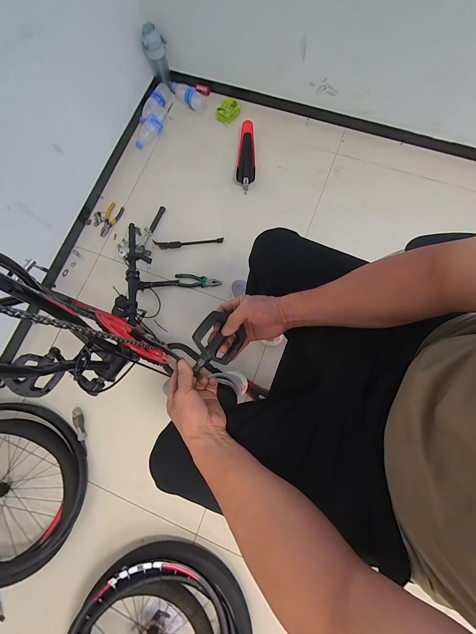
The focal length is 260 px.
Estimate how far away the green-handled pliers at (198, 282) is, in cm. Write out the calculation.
Opposite edges: (175, 277), (222, 283)
Physical size across the view ≈ 19.1 cm
Size in the image = √((222 − 175)² + (283 − 277)²) = 47 px
Distance = focal length × physical size ÷ size in the image = 260 × 19.1 ÷ 47 = 105.7 cm
